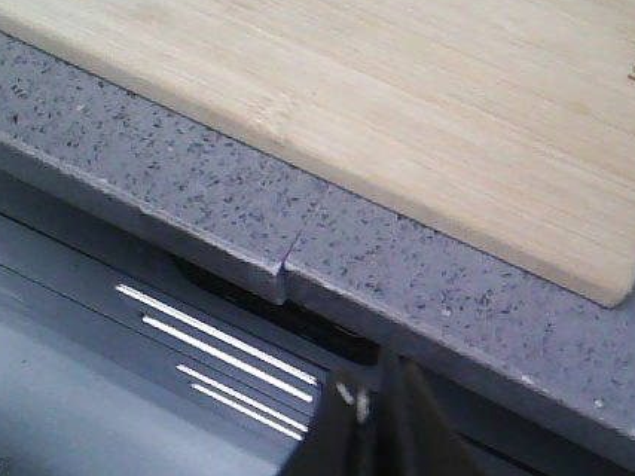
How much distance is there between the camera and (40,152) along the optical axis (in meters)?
0.290

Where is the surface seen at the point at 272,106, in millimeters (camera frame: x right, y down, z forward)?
(-17, -50, 280)

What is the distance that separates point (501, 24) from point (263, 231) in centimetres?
12.8

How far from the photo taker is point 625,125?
27.4cm

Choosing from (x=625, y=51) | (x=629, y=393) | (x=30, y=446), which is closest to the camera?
(x=629, y=393)

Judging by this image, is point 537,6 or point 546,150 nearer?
point 546,150

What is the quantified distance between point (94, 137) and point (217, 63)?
56mm

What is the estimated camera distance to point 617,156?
26.9cm

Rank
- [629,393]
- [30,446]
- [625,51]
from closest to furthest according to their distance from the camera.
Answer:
[629,393] → [625,51] → [30,446]

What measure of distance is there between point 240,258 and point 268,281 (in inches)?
0.58

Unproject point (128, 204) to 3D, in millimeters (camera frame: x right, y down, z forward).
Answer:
(-72, -13, 284)

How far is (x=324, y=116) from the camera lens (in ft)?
0.909

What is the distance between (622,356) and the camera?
25.5 centimetres

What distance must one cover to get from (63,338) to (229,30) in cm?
101.7

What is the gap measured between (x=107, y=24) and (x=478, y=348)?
0.626 ft

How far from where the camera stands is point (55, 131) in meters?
0.293

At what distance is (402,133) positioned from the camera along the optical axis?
0.274 m

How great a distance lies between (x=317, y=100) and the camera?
0.918 feet

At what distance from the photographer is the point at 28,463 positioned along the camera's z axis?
44.75 inches

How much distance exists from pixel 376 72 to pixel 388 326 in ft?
0.324

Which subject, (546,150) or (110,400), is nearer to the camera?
(546,150)

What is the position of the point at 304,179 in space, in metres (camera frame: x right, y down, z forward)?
(-0.005, -0.023, 0.285)
